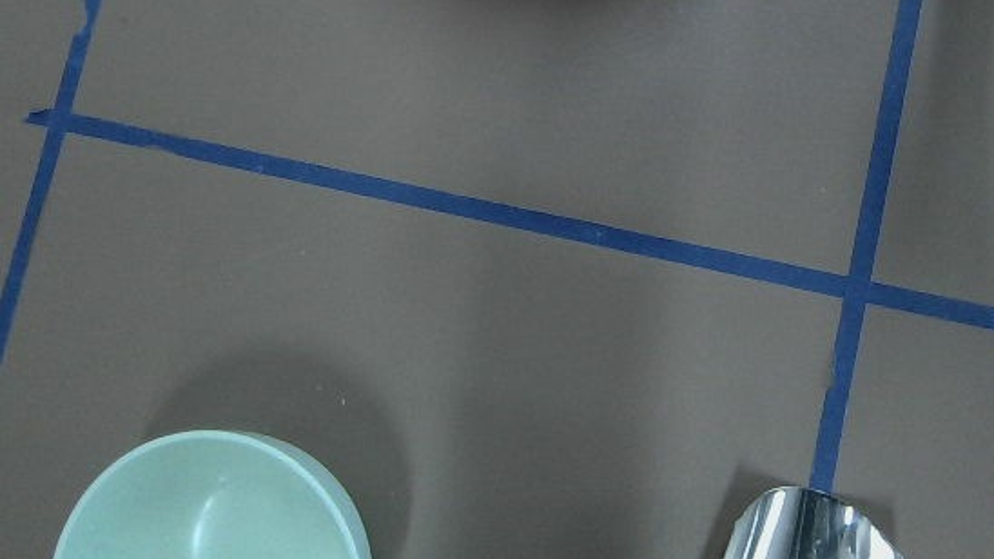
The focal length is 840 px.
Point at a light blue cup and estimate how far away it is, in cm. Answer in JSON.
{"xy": [204, 510], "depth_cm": 39.0}
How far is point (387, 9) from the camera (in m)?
0.415
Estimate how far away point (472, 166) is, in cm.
40.1
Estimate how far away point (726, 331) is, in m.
0.379
